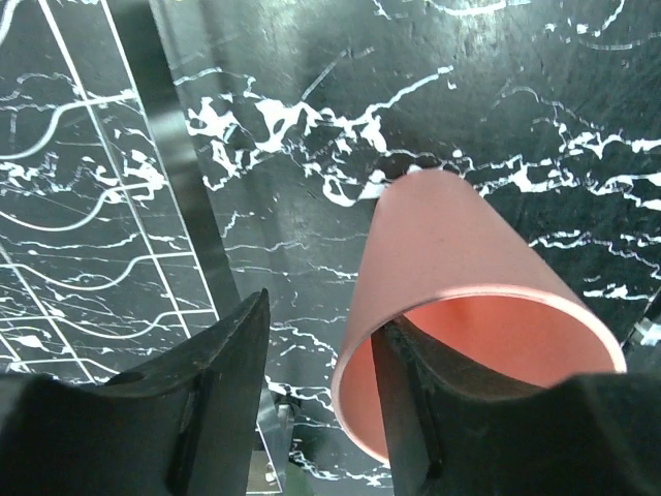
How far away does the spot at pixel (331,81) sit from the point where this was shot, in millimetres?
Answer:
Roughly 196 mm.
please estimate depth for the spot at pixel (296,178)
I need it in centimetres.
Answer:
Roughly 22.6 cm.
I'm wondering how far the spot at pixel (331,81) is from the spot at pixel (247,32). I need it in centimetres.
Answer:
Roughly 4.4 cm.
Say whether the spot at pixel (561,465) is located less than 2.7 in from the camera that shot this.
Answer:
Yep.
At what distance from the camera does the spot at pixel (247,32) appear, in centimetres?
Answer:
Roughly 18.6 cm.
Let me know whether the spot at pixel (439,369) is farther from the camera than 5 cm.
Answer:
Yep.
